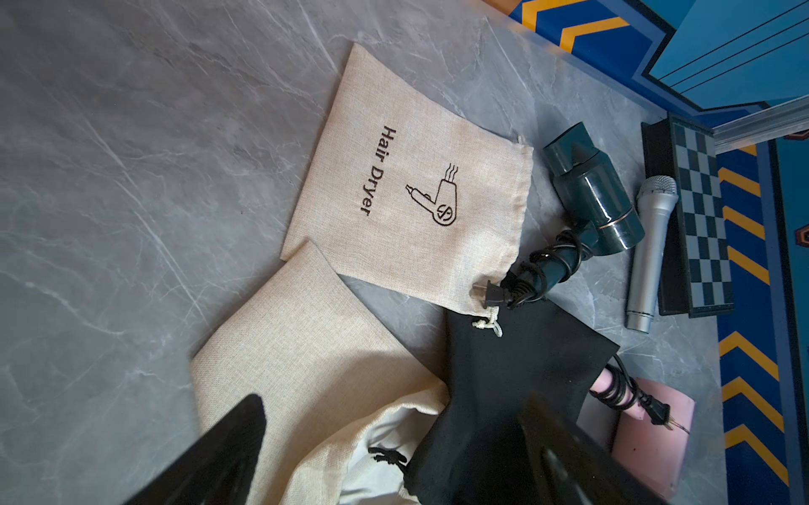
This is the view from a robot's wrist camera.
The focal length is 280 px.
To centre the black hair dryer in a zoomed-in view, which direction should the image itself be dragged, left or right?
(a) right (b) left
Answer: b
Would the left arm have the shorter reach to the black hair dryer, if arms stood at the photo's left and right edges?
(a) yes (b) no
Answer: b
